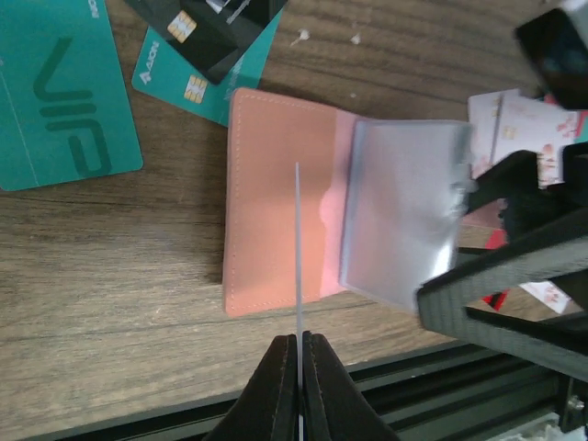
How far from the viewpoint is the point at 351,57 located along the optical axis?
0.20 m

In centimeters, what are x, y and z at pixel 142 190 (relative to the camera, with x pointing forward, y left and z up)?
(16.6, 7.2, 1.5)

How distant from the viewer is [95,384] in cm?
17.0

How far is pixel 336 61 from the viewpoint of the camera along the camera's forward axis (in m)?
0.20

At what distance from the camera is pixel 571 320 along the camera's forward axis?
35.4 centimetres

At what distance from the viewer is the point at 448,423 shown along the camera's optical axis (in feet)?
0.95

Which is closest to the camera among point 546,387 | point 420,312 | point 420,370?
point 420,312

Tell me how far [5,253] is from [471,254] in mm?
213

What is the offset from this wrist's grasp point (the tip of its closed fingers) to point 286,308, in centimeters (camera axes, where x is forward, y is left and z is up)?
(11.5, 0.7, -1.5)

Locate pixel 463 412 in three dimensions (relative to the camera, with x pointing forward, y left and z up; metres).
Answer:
(0.295, -0.137, -0.157)

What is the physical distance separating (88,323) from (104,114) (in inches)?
3.74

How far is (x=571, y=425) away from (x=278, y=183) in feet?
1.35

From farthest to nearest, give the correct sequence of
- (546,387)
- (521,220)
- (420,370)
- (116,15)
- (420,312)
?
(546,387) → (420,370) → (521,220) → (116,15) → (420,312)

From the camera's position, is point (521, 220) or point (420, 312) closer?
point (420, 312)

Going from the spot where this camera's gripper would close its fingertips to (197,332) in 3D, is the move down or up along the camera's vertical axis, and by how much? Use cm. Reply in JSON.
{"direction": "down", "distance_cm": 2.2}

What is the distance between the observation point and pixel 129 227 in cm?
16.6

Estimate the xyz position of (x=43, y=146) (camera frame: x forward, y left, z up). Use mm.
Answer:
(145, 104, 32)

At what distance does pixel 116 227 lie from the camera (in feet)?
0.54

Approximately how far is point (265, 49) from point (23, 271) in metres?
0.15

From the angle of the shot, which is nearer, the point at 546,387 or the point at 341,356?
the point at 341,356

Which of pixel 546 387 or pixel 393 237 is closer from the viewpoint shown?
pixel 393 237

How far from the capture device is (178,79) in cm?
16.5

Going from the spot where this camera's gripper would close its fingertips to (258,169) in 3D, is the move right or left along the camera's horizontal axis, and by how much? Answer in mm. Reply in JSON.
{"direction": "left", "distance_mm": 19}

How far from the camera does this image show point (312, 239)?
0.19 meters

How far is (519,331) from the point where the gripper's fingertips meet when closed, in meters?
0.07

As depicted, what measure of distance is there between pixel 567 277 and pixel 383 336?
0.12 meters

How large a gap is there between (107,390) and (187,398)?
0.04 meters
